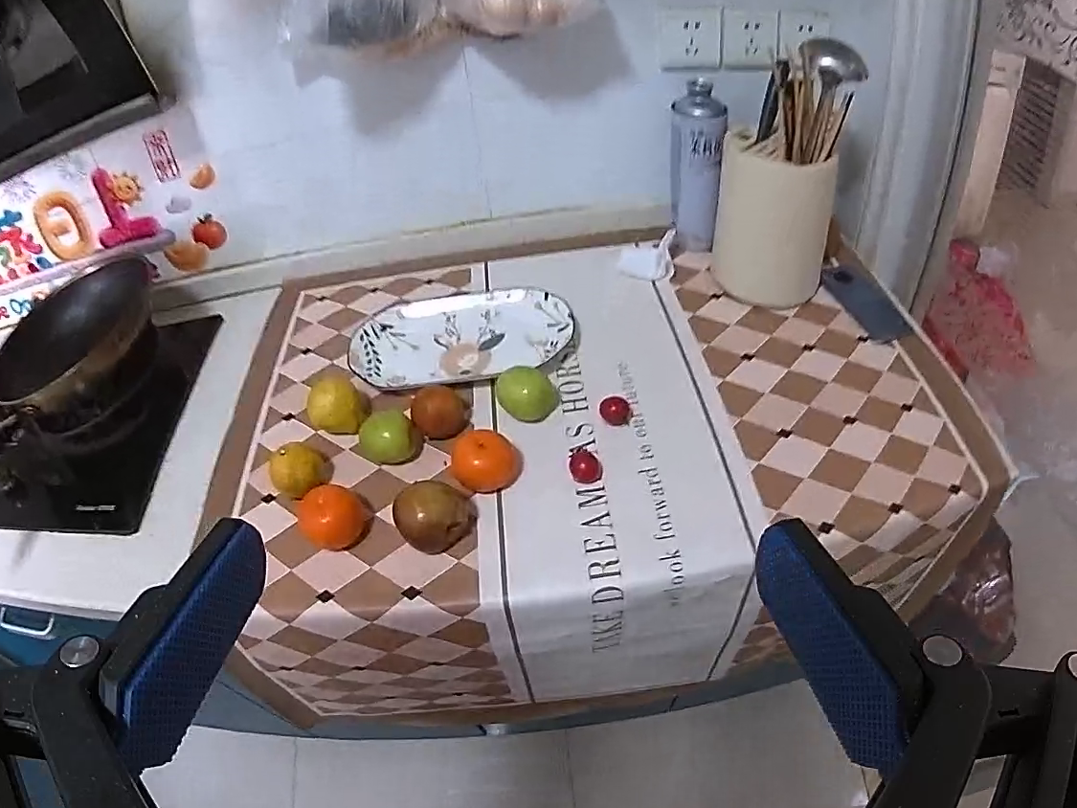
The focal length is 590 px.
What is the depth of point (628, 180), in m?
0.832
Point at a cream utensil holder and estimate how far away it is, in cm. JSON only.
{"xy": [775, 226], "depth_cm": 62.8}
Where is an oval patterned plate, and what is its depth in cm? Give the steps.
Position in the image: (467, 336)
Edge pixels: (348, 352), (577, 324)
Span in the image = sqrt((577 - 348)^2 + (352 - 324)^2) = 231 px
Physical span ≈ 27.9 cm
Distance = focal length * physical span / span in the image = 590 * 27.9 / 231 = 71.3 cm
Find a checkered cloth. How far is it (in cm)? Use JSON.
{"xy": [802, 393], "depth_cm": 59.3}
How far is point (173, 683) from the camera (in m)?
0.070
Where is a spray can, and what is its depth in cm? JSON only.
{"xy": [699, 164], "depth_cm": 72.6}
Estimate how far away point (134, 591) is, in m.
0.492
